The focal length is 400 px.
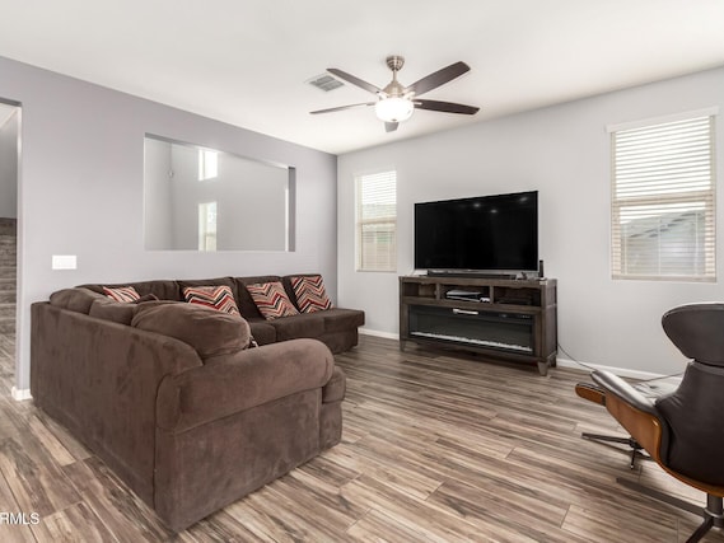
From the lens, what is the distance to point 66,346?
2442 millimetres

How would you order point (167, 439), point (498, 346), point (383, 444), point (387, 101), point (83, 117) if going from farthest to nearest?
point (498, 346) → point (83, 117) → point (387, 101) → point (383, 444) → point (167, 439)

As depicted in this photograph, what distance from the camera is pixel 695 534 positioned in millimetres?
1534

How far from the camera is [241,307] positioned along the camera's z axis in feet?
14.7

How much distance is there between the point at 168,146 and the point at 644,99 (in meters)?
8.58

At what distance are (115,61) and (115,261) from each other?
5.63 feet

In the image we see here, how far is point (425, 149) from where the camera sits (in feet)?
17.0

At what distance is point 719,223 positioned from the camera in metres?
3.35

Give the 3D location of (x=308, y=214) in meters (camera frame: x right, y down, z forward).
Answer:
(-0.78, -0.83, 5.71)

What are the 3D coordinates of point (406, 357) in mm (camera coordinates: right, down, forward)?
(507, 988, 4520)

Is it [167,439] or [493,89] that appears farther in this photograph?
[493,89]

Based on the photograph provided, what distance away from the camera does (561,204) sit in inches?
164

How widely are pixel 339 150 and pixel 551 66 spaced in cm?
321

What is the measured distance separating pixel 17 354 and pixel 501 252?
457 centimetres

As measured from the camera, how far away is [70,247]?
338 centimetres

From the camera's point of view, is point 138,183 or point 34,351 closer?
point 34,351

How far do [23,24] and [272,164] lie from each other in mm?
2865

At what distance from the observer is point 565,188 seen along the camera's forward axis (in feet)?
13.6

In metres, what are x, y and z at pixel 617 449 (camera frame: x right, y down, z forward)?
(1.52, 1.06, 2.37)

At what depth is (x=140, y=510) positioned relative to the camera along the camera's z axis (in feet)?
5.75

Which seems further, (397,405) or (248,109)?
(248,109)

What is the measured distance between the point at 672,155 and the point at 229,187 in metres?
6.30

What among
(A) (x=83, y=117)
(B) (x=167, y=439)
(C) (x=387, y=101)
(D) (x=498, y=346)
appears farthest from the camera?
(D) (x=498, y=346)
